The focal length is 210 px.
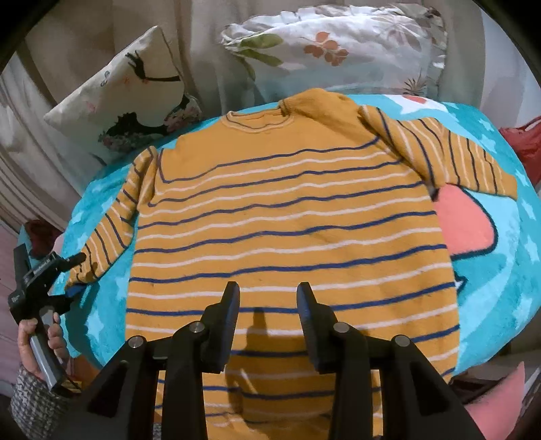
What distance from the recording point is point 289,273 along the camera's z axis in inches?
7.53

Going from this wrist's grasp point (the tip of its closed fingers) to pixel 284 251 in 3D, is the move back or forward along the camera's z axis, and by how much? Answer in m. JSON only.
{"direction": "forward", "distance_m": 0.074}

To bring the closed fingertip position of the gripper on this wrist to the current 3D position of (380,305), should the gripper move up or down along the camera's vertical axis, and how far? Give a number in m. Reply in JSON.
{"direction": "down", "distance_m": 0.027}

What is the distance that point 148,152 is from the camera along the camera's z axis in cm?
33.0

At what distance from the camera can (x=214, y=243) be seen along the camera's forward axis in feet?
0.729

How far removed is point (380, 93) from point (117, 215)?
576 mm

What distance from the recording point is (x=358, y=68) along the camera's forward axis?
11.17 inches

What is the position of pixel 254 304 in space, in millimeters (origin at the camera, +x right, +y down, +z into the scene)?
(-13, 65, 181)

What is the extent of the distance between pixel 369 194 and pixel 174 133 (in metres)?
0.432

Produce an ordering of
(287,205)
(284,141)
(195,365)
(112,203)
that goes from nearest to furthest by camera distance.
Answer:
(195,365) < (287,205) < (284,141) < (112,203)

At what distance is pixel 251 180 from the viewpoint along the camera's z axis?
0.259 m

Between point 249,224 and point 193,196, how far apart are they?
0.100 meters

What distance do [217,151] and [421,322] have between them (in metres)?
0.344

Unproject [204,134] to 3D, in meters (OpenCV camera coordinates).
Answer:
(-0.120, -0.181, 0.342)

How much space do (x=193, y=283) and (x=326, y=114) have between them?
0.973ft

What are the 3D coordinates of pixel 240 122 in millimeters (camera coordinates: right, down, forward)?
(-52, -201, 339)

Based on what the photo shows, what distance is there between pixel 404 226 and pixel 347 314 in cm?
10.6

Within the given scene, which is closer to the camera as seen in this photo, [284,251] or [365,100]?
[284,251]

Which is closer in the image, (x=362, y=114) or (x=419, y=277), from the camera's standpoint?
(x=419, y=277)

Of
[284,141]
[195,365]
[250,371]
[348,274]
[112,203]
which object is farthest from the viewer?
[112,203]

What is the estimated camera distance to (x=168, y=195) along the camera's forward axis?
287mm

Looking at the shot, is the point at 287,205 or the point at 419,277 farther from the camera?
the point at 287,205

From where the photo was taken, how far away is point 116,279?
0.230 m

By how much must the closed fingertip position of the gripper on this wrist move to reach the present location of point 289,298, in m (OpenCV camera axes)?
(0.018, 0.022, 0.049)

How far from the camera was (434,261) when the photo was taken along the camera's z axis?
0.152 meters

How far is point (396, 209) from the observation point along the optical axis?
19.3 cm

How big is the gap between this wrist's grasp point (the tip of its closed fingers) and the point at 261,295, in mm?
60
